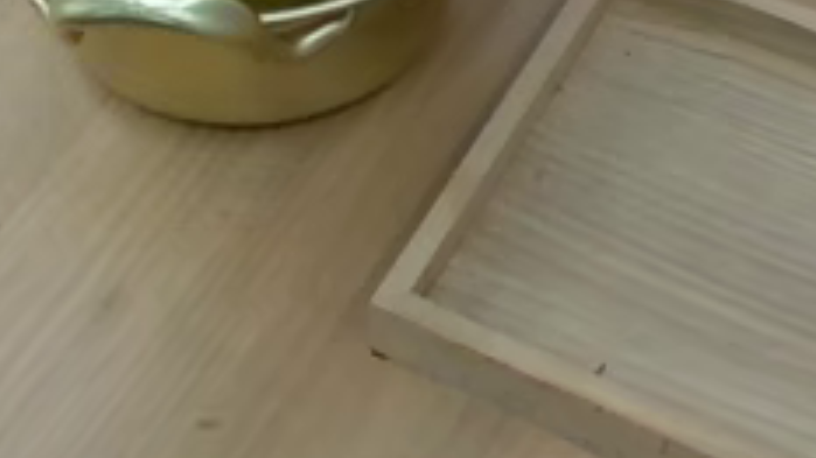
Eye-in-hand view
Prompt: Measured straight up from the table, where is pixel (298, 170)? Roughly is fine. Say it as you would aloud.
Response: zero centimetres

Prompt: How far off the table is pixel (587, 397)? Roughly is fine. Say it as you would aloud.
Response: two centimetres

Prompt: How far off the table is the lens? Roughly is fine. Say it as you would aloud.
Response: thirty-three centimetres

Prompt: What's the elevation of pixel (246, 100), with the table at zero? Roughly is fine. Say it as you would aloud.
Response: two centimetres

